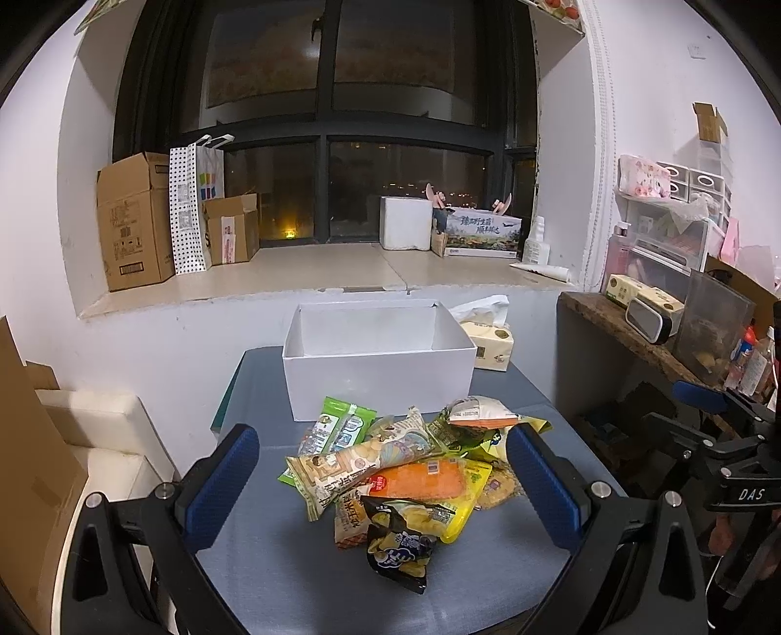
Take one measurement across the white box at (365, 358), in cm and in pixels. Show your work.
Physical size ≈ 27.9 cm
Opposite edges: (283, 364), (476, 350)
Size in the image = √((476 - 283)² + (364 - 350)²) = 194 px
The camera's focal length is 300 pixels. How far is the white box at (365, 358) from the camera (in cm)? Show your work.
Distance from the camera = focal length × physical size / size in the image = 300 × 27.9 / 194 = 43.1 cm
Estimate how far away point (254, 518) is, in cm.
29.2
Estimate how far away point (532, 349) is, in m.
0.832
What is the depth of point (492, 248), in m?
0.984
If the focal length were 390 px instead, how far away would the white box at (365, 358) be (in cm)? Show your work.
Distance from the camera = focal length × physical size / size in the image = 390 × 27.9 / 194 = 56.1 cm
